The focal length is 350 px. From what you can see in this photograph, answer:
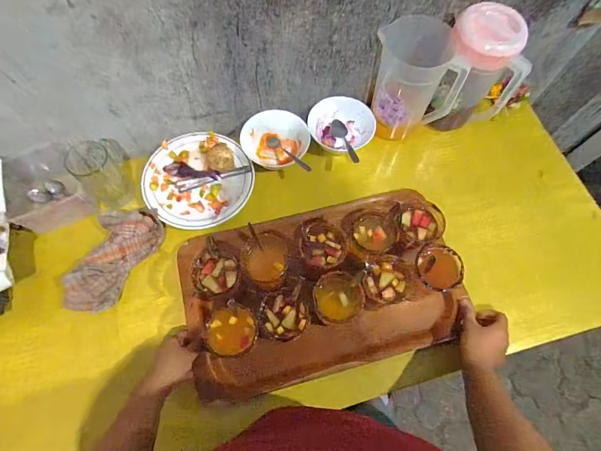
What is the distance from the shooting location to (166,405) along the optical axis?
527mm

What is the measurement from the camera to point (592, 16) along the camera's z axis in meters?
0.789

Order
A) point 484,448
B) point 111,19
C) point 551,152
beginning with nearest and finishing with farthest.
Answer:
1. point 484,448
2. point 111,19
3. point 551,152

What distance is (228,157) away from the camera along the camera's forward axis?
0.731 metres

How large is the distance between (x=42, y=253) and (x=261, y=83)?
0.543 metres

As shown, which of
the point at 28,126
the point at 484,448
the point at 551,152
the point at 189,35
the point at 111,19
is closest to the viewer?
the point at 484,448

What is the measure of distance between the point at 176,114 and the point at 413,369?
66.2 cm

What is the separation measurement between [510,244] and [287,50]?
0.567 metres

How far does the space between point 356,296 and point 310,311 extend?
0.246 feet

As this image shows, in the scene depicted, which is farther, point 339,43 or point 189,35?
point 339,43

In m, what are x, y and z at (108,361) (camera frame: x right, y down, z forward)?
(-0.329, 0.234, 0.592)

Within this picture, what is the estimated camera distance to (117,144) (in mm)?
714

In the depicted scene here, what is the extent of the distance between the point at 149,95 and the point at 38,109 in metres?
0.186

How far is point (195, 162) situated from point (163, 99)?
0.424 ft

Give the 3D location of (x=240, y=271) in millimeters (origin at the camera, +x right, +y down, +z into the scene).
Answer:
(-92, 72, 539)

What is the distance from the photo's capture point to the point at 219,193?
2.337ft

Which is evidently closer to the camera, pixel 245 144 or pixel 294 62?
pixel 294 62

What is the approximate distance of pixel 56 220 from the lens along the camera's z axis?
64.5 centimetres

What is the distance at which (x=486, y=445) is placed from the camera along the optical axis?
0.451m

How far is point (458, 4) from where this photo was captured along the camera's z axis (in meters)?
0.666

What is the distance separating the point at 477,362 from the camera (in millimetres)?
523

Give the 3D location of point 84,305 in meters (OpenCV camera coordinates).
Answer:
(-0.383, 0.142, 0.617)

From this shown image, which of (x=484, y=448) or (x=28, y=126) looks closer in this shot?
(x=484, y=448)
